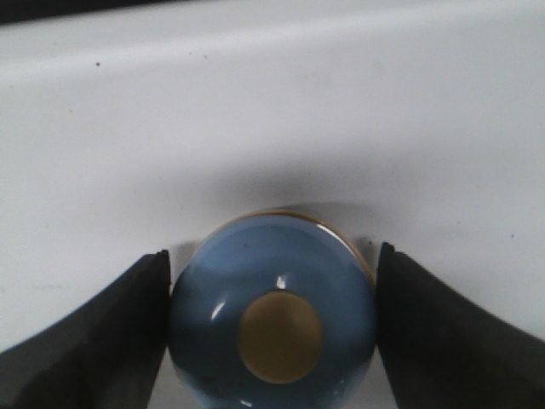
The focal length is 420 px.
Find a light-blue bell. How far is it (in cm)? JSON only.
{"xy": [272, 311], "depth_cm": 9.4}
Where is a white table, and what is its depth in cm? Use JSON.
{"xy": [272, 112], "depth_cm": 13.9}
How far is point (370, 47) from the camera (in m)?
0.144
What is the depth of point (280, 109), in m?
0.140
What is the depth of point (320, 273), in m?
0.098
